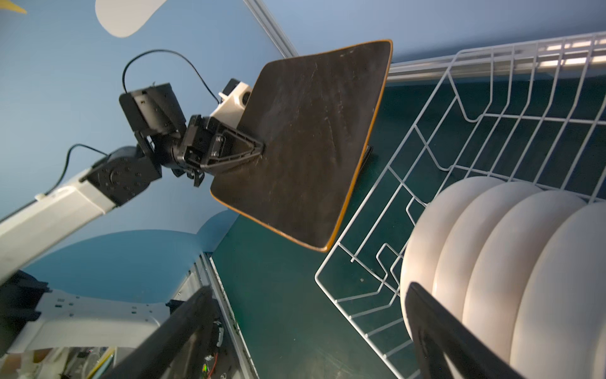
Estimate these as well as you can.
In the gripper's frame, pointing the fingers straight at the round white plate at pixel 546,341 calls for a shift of 158 millimetres right and 68 millimetres down.
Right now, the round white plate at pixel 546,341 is 173 millimetres from the gripper tips.
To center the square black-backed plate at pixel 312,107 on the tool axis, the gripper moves 12 millimetres right and 40 millimetres up.
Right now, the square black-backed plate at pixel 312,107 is 195 millimetres from the gripper tips.
